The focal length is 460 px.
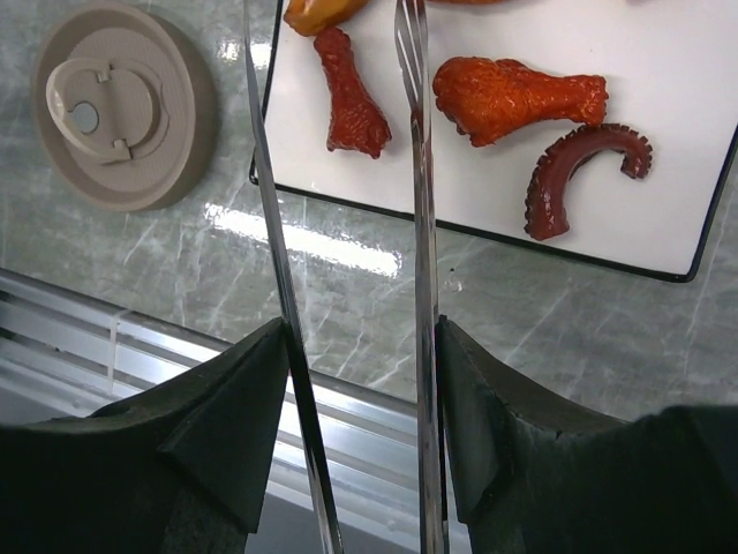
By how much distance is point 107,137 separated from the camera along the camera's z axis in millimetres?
261

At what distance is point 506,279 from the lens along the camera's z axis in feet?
0.774

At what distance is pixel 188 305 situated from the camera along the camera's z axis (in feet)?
0.953

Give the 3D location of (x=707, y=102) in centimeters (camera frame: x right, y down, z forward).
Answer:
(13.6, -7.1, 18.5)

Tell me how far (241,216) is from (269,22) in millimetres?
107

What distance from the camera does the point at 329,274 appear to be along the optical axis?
0.261 m

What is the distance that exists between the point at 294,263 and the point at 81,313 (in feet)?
0.556

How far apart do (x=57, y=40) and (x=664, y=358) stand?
372 millimetres

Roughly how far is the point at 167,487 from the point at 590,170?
0.201m

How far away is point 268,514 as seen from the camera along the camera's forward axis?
308 millimetres

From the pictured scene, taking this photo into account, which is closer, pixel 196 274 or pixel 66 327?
pixel 196 274

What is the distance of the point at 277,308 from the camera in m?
0.274

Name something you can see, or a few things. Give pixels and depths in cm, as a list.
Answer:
- white plate (691, 69): 18.6 cm
- dark red drumstick (352, 97): 20.8 cm
- orange drumstick (513, 95): 18.7 cm

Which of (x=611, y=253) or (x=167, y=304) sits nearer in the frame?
(x=611, y=253)

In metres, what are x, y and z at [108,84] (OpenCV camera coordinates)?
(-0.152, -0.107, 0.254)

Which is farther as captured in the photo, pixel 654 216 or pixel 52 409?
pixel 52 409

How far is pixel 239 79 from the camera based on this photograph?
0.252m

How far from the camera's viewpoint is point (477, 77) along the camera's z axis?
0.189 m
